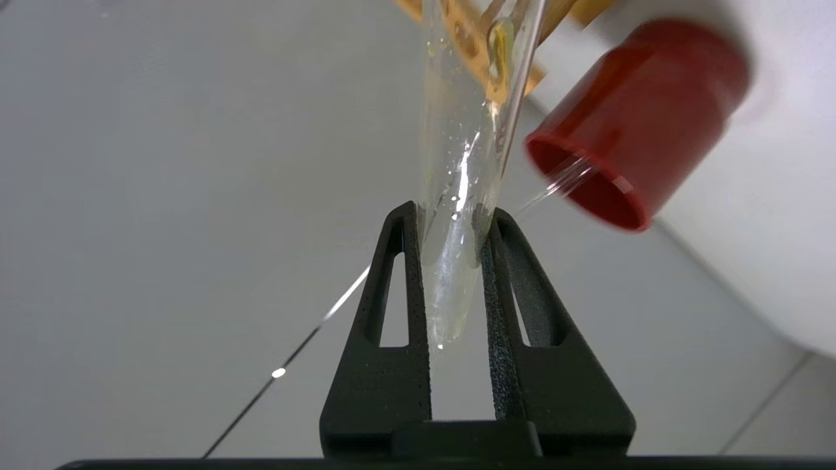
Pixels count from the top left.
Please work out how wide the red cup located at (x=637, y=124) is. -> 3 inches
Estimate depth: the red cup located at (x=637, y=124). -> 8 inches
